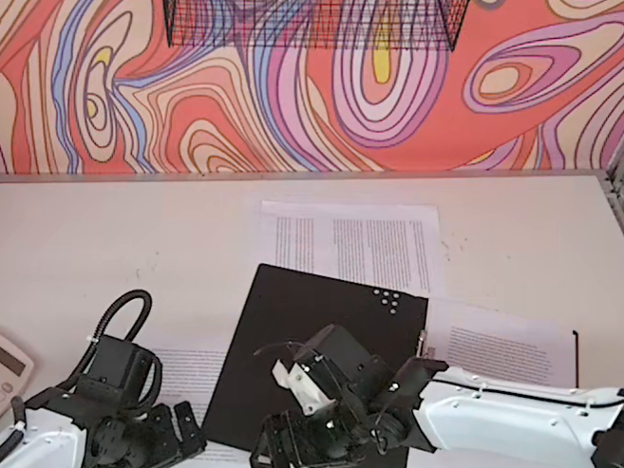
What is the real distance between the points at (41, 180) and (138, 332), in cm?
56.7
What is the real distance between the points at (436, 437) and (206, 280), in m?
0.542
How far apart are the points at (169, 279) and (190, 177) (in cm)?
25.7
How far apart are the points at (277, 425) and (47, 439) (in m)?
0.282
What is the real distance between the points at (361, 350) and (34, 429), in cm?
32.7
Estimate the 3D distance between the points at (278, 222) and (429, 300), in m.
0.278
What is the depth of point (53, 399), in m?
0.657
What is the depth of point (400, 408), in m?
0.639
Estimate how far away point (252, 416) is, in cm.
94.5
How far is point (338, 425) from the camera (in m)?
0.750
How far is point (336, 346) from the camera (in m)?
0.718
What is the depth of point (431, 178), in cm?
126.5
